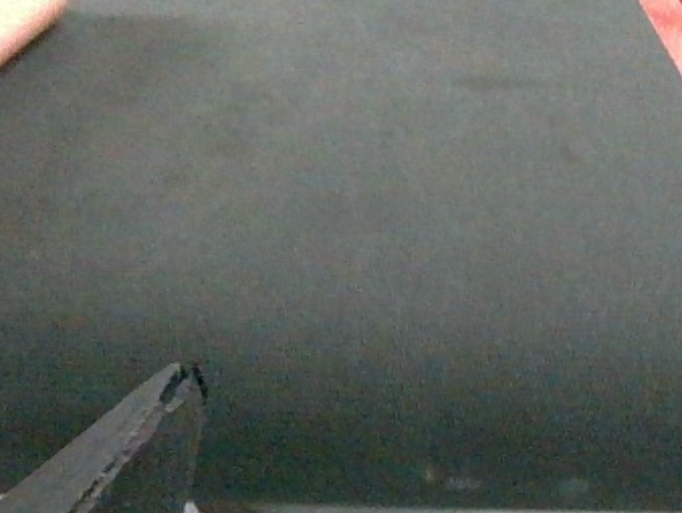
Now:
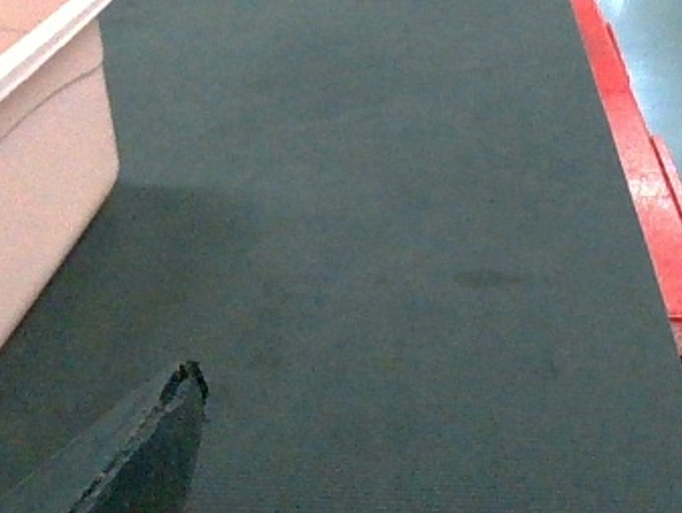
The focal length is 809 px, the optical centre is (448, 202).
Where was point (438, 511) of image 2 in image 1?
[431, 281]
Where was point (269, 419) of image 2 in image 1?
[229, 198]
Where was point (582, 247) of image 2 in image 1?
[597, 60]
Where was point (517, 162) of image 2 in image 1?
out of view
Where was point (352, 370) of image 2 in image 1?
[330, 156]
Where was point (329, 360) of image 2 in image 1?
[304, 149]
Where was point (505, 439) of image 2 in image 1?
[512, 215]
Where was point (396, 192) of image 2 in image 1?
[386, 21]
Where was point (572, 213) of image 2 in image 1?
[584, 36]
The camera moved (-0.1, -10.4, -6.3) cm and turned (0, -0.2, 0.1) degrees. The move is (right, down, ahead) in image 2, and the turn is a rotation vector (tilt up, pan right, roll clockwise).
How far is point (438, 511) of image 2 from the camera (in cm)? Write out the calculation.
In image 1: (431, 281)
Lens distortion: small
Corrected for the turn = (431, 281) rotated by (0, 0.2, -0.1) degrees = (434, 281)
Shift in y = 281 − 511 = -230 px
Pixels from centre = 281 − 202 = 79 px
Depth = (focal length × move down − pixels from centre × move ahead) ÷ shift = (809 × (-10.4) − 79 × (-6.3)) ÷ (-230) = (-8413.6 − (-497.7)) ÷ (-230) = -7915.9 ÷ (-230) = 34.4 cm
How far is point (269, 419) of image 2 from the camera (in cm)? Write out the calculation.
In image 1: (229, 198)
Lens distortion: small
Corrected for the turn = (229, 198) rotated by (0, 0.2, -0.1) degrees = (232, 198)
Shift in y = 198 − 419 = -221 px
Pixels from centre = 198 − 202 = -4 px
Depth = (focal length × move down − pixels from centre × move ahead) ÷ shift = (809 × (-10.4) − (-4) × (-6.3)) ÷ (-221) = (-8413.6 − 25.2) ÷ (-221) = -8438.8 ÷ (-221) = 38.2 cm
